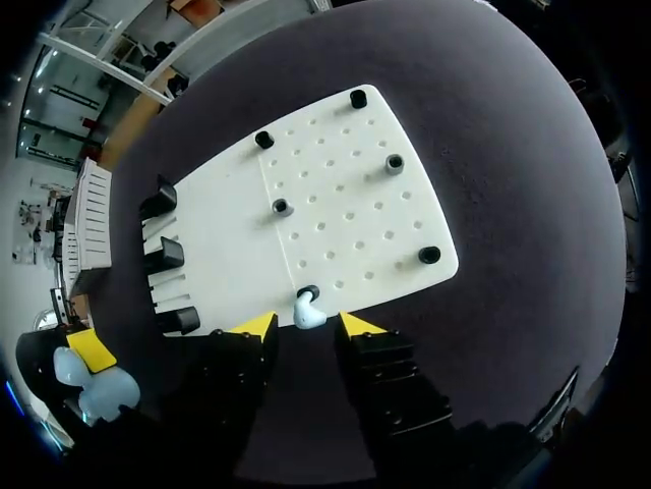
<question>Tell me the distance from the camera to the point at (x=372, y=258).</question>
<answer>13.2 centimeters</answer>
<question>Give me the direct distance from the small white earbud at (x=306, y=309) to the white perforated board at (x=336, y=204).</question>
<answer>7.1 centimeters</answer>
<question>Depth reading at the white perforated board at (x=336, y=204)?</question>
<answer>14.2 centimeters</answer>
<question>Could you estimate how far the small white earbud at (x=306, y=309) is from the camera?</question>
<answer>11.1 centimeters</answer>
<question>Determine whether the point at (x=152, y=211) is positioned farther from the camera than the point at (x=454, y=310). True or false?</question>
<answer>true</answer>
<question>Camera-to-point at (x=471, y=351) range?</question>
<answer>10.9 centimeters</answer>
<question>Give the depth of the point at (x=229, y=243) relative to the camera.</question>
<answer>16.5 centimeters</answer>
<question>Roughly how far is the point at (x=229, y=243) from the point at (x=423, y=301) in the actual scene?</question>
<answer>15.1 centimeters</answer>
